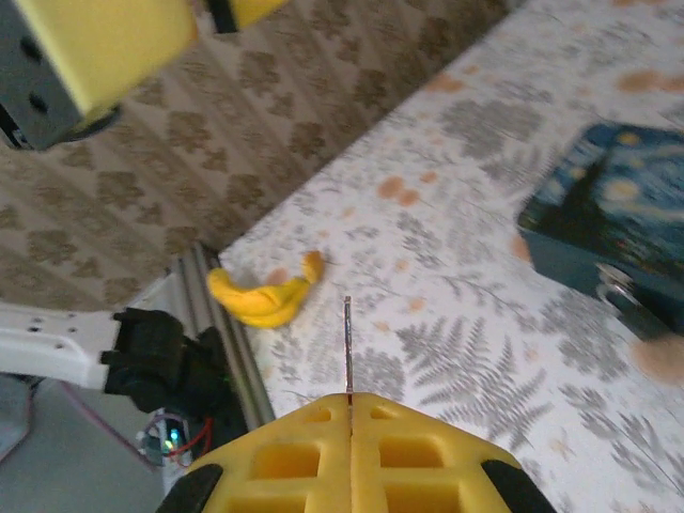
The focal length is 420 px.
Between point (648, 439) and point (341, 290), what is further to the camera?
point (341, 290)

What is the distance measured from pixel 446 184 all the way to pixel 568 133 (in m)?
0.15

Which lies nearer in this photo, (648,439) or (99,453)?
(648,439)

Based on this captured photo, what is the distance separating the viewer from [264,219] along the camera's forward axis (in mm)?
684

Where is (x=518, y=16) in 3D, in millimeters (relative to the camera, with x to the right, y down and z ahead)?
(277, -382, 658)

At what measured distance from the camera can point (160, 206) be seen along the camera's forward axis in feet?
2.25

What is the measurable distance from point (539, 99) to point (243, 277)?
0.47m

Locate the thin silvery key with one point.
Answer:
[347, 342]

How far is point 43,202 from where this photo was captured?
608mm

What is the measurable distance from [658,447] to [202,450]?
1.382ft

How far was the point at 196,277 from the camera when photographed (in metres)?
0.68

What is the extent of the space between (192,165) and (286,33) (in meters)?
0.25

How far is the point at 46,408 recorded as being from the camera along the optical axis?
0.68m

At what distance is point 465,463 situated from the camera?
0.206 feet

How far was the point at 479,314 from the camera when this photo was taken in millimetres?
401

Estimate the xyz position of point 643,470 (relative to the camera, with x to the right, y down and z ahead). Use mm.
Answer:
(200, 144, 277)

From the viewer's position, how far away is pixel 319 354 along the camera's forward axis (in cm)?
46.9

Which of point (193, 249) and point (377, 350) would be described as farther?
point (193, 249)
